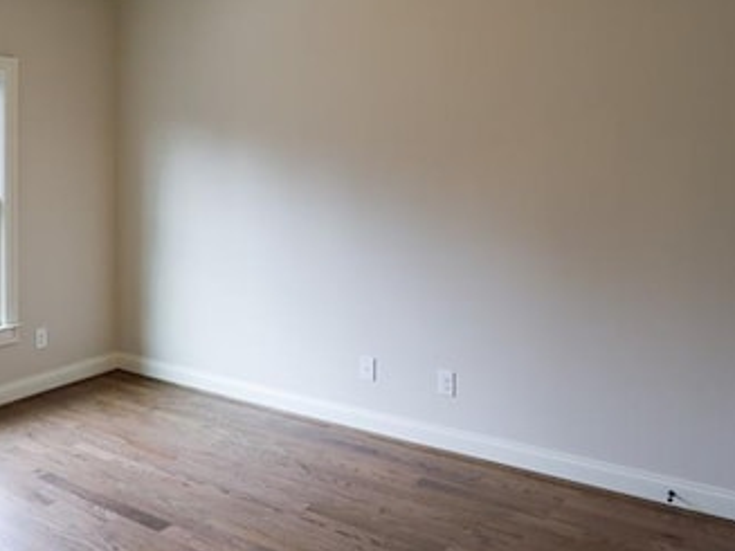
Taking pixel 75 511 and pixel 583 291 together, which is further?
pixel 583 291

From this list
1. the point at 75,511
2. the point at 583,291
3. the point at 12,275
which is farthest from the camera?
the point at 12,275

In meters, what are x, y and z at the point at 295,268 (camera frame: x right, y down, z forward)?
(-0.46, -0.04, 4.40)

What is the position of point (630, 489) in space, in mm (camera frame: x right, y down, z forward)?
(1173, 973, 3606)

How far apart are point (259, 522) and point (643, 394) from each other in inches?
72.2

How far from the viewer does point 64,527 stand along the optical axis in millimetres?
2898

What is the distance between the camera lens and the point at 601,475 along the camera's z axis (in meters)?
3.66

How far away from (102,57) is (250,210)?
1643mm

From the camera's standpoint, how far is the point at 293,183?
4.34 meters

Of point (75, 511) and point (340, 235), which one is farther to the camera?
point (340, 235)

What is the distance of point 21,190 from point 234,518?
8.47 ft

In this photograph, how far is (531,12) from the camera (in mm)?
3587

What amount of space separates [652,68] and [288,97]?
195 centimetres

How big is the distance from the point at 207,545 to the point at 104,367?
2.61m

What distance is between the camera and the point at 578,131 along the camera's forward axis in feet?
11.7

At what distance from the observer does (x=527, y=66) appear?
3.62 metres

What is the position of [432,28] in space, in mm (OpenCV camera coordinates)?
(326, -1304, 3829)

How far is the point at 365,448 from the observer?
399 centimetres

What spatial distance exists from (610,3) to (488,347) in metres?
1.72

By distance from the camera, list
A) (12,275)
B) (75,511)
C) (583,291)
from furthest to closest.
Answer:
(12,275), (583,291), (75,511)

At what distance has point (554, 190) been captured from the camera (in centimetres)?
363

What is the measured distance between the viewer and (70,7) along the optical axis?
4544 millimetres

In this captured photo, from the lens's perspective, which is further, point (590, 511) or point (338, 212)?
point (338, 212)
